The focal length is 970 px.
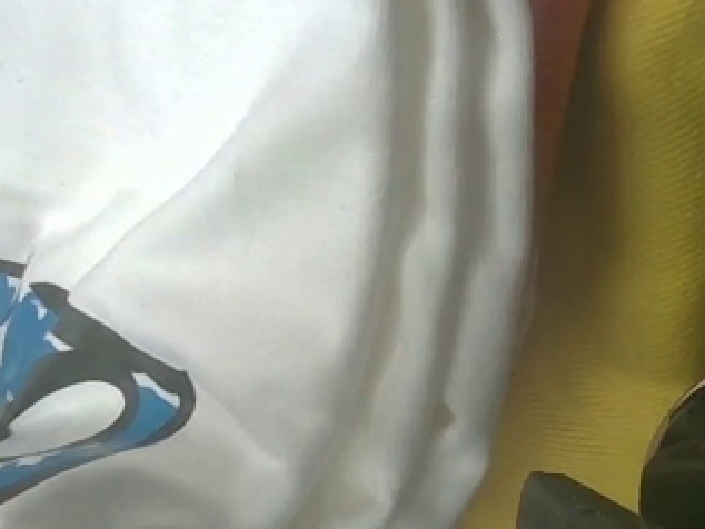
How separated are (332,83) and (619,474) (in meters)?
0.095

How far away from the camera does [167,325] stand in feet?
0.533

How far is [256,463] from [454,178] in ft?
0.171

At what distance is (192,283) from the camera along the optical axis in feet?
0.512

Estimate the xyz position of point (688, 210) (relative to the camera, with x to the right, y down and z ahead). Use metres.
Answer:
(0.051, -0.008, 0.155)

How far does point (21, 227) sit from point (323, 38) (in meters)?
0.137

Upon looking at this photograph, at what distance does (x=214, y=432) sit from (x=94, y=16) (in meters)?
0.084

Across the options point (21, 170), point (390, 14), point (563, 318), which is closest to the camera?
point (390, 14)

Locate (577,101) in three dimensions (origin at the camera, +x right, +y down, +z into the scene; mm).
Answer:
(34, -25, 157)

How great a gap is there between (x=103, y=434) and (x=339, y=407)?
55 millimetres

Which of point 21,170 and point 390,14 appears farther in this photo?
point 21,170

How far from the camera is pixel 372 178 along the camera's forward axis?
0.128 metres

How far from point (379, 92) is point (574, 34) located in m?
0.036

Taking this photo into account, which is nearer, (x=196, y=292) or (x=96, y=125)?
(x=196, y=292)

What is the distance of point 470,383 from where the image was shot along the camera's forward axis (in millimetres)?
144

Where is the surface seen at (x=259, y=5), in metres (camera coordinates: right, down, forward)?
(-0.013, -0.035, 0.137)

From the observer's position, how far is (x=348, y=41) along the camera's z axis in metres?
0.123

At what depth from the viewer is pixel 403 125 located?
12.6 centimetres

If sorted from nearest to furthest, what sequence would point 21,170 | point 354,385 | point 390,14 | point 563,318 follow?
1. point 390,14
2. point 354,385
3. point 563,318
4. point 21,170

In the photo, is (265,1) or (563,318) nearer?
(265,1)

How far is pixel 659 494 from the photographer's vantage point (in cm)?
13.1

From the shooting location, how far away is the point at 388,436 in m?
0.142

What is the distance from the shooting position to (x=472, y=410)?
0.146 m
